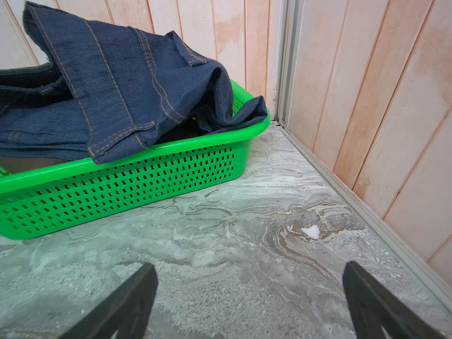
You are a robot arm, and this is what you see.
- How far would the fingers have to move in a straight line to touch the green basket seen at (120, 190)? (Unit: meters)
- 0.198 m
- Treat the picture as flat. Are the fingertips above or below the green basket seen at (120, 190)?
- Below
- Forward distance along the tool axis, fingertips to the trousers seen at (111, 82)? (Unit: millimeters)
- 160 mm
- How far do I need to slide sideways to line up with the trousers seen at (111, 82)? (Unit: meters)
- Left by 0.143 m
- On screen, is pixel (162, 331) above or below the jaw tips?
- Below
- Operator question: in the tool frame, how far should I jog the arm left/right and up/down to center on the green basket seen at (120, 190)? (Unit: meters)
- Left by 0.146 m, down by 0.041 m
